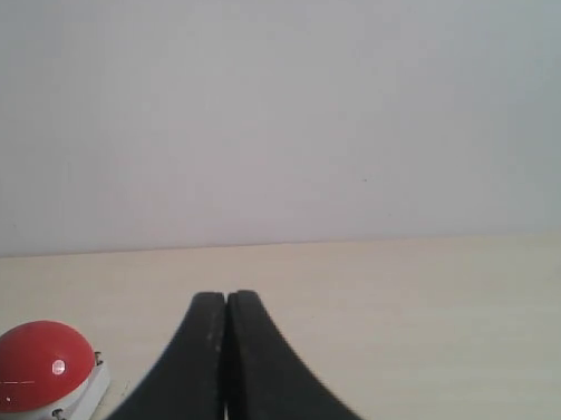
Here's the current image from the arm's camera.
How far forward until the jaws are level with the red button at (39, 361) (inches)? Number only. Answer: 9.2
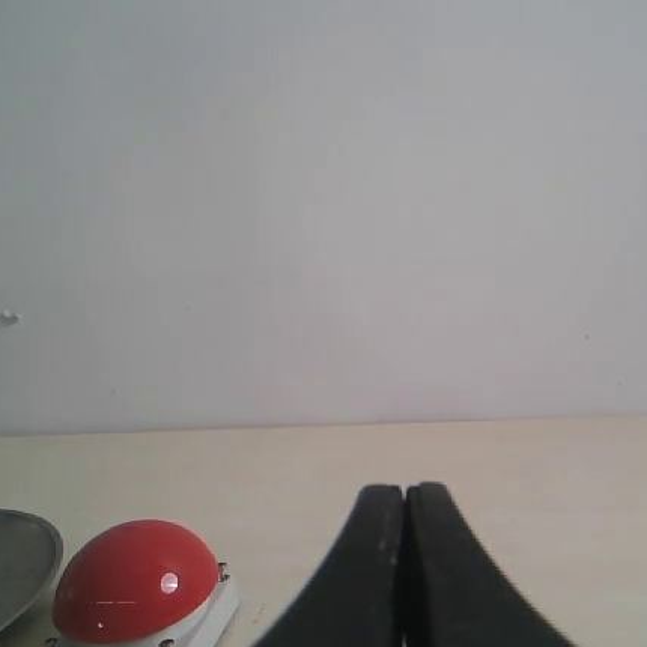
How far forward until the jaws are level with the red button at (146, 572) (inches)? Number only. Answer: 9.3
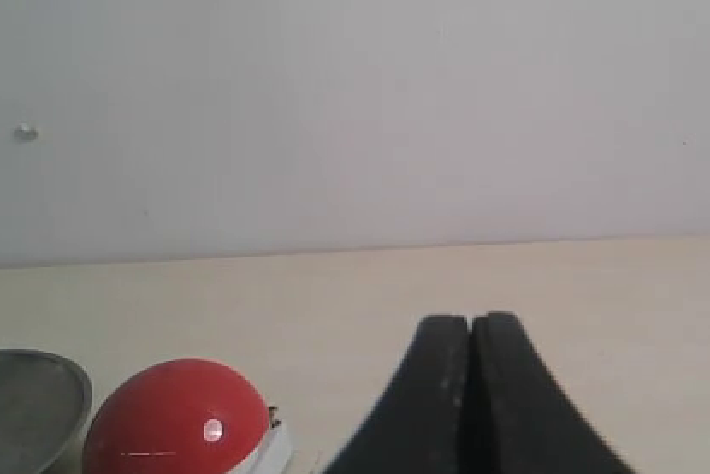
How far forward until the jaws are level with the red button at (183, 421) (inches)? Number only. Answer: 9.2
